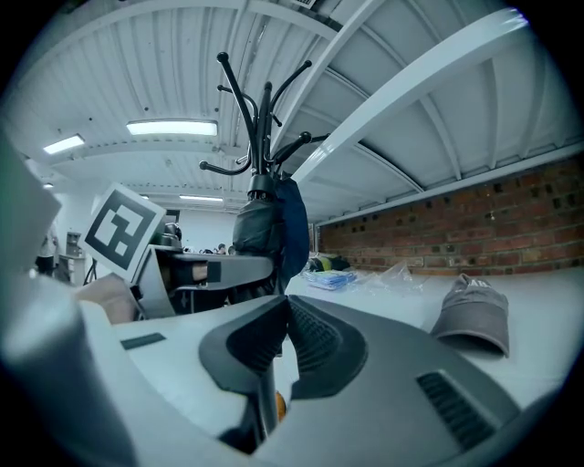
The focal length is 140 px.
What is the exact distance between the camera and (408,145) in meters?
0.27

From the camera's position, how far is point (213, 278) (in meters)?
0.11

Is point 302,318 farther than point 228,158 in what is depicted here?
No

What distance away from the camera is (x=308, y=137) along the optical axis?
210 millimetres

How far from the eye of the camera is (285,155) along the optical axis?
0.24 m

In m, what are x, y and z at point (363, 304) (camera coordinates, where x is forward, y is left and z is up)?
(0.301, -0.182, -0.188)

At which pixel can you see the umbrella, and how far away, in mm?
[255,228], 179 mm

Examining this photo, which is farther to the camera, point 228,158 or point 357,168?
point 228,158

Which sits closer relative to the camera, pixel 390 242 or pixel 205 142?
pixel 390 242

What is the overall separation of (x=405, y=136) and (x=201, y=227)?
5230 mm

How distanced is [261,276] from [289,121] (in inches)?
30.39

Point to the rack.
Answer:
(259, 119)

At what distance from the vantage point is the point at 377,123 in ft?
0.63

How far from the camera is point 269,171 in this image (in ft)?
0.90

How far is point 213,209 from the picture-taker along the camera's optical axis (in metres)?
4.37

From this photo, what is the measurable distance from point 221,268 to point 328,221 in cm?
113.9

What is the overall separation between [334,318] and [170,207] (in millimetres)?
5608

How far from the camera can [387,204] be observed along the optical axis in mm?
689

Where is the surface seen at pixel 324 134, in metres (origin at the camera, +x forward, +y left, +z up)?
(0.721, -0.196, 0.574)
